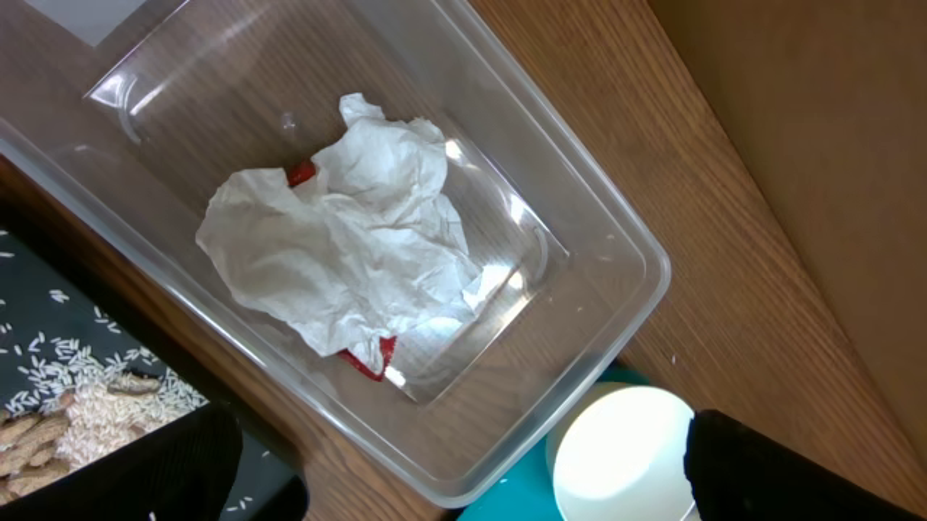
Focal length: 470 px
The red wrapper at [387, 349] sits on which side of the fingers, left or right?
left

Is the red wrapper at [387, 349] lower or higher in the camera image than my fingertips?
higher

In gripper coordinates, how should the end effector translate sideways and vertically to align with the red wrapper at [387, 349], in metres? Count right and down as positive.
-0.046, 0.097

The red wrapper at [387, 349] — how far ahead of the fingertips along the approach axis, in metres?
0.156

